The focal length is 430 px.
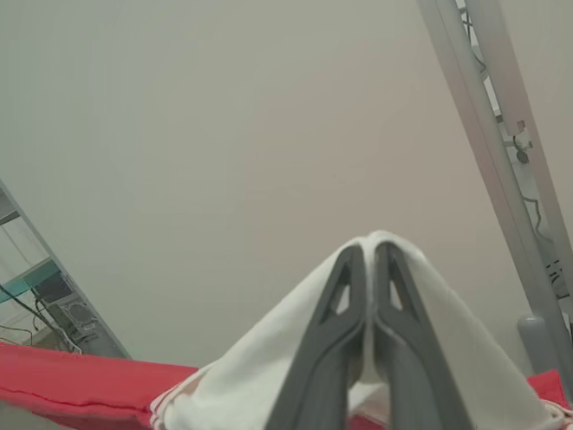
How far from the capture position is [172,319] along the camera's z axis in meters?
0.944

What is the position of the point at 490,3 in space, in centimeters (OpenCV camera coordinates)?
(21.4, -22.6, 41.0)

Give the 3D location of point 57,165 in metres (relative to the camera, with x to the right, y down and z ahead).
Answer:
(-0.433, -0.098, 0.899)

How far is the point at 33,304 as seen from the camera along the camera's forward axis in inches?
58.56

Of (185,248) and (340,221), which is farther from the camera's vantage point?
(185,248)

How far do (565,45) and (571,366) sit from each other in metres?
0.415

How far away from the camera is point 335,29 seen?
508mm

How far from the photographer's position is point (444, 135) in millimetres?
494

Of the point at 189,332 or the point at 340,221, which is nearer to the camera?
the point at 340,221

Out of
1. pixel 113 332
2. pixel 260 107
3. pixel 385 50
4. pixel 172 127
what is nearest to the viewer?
pixel 385 50

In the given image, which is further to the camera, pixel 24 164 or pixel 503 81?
pixel 24 164

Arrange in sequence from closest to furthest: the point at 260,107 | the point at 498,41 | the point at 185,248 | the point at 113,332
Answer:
the point at 498,41, the point at 260,107, the point at 185,248, the point at 113,332

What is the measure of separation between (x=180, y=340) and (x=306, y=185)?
20.16 inches

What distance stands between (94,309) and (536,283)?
0.932 m

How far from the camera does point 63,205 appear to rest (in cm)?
94.9

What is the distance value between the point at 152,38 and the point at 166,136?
0.495 feet

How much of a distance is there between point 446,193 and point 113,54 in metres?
0.548

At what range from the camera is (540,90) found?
16.47 inches

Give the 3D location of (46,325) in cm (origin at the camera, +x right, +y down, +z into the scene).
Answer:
(-74.8, 34.6, 151.9)

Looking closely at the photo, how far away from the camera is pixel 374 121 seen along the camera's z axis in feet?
1.749

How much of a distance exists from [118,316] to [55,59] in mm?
559

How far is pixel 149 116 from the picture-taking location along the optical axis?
722mm

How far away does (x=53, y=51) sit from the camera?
2.487 ft
